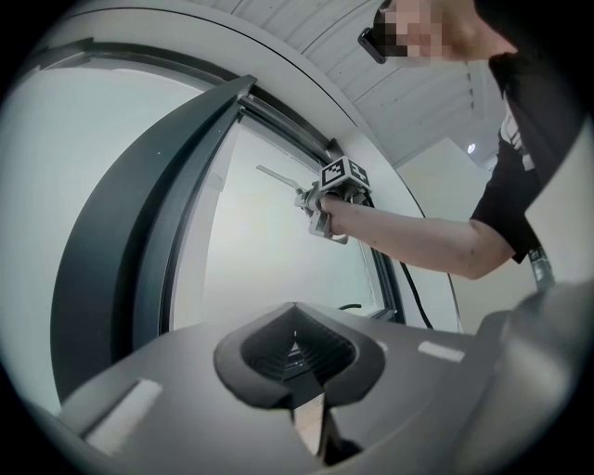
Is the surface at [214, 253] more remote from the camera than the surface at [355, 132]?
no
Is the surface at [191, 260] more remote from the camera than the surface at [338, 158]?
no
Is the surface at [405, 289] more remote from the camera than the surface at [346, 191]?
yes
